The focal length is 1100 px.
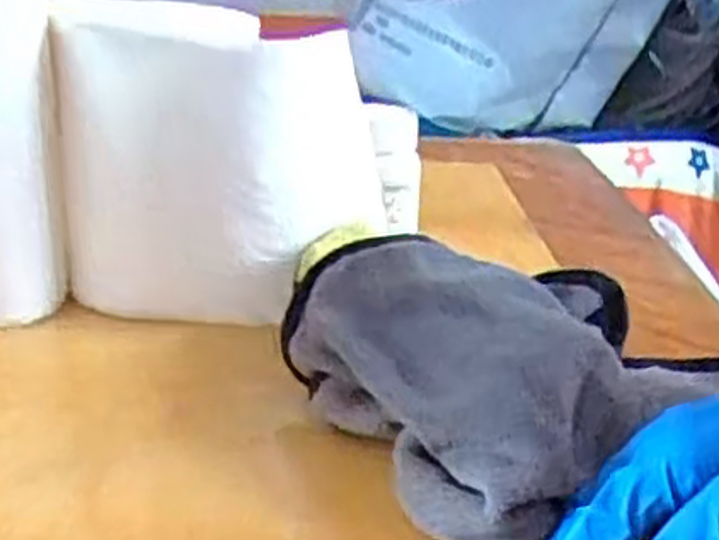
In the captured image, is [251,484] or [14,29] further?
[14,29]

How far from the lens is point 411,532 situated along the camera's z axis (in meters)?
0.35

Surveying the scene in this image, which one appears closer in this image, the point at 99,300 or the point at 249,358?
the point at 249,358

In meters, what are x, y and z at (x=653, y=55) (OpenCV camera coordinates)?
(0.334, -0.244, 1.246)

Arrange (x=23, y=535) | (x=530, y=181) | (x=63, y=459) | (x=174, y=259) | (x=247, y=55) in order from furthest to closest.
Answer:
(x=530, y=181) > (x=174, y=259) > (x=247, y=55) > (x=63, y=459) > (x=23, y=535)

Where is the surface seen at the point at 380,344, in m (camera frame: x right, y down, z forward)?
(0.008, 0.027, 0.392)

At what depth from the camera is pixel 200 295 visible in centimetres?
53.5

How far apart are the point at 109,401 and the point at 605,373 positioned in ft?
0.62

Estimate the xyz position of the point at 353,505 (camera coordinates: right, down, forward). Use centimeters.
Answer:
(-0.2, 7.9, 36.8)

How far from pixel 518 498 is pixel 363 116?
0.902 ft

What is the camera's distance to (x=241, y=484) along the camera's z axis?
15.08 inches

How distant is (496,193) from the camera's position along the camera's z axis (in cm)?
69.3

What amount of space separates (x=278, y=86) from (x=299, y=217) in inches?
2.21

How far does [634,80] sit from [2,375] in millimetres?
959

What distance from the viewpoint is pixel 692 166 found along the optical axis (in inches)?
47.46

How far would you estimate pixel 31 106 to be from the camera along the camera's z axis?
18.68 inches

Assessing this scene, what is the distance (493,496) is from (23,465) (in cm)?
16.6

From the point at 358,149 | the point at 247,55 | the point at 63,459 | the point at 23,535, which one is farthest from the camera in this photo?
the point at 358,149

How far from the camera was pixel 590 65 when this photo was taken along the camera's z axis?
1226mm

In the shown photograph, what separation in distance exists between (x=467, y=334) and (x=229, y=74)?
15.7 cm

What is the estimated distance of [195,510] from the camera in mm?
370

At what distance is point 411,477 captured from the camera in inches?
14.28

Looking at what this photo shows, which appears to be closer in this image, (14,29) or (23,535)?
(23,535)
